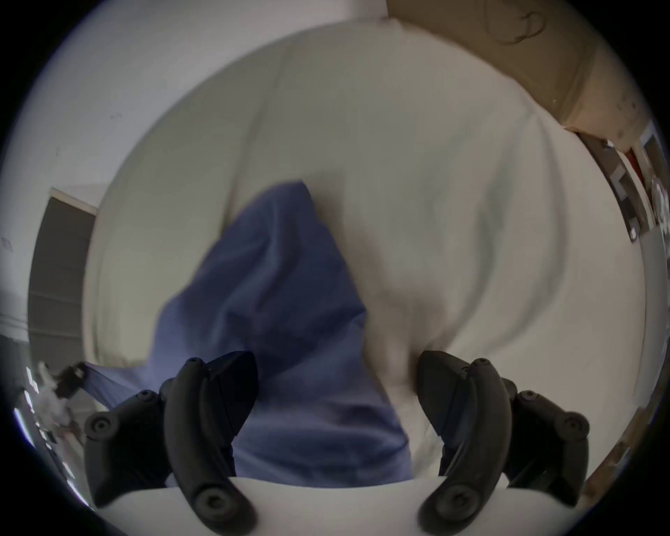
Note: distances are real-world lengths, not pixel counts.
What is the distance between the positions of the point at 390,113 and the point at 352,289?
0.135 meters

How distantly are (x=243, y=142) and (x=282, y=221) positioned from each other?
107mm

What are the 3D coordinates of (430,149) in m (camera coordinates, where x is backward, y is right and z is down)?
(-0.106, 0.063, -0.078)

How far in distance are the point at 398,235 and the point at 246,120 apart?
195mm

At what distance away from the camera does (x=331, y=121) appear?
12.8 centimetres

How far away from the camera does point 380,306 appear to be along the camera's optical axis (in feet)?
0.327

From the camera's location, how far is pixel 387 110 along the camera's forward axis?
0.119 m

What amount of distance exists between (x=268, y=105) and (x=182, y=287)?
7.71 inches

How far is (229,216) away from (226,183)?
0.119 feet

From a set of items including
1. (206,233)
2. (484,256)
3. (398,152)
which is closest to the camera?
(484,256)

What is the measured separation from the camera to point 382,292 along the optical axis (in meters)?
0.098

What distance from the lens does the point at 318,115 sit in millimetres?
133

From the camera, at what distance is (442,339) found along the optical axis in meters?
0.090

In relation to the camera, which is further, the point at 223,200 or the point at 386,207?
the point at 223,200

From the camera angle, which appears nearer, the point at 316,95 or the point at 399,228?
the point at 399,228

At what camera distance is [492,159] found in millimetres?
94

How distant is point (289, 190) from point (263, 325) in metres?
0.086

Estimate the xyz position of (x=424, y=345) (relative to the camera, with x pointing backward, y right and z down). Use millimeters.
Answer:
(-92, 47, 40)

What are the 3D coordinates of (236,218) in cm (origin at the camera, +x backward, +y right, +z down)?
(-12.7, -7.0, -3.5)

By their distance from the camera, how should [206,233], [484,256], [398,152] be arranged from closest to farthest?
[484,256], [398,152], [206,233]

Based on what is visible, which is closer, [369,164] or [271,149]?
[369,164]

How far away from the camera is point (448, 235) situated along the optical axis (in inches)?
3.72

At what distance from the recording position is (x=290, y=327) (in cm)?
11.1
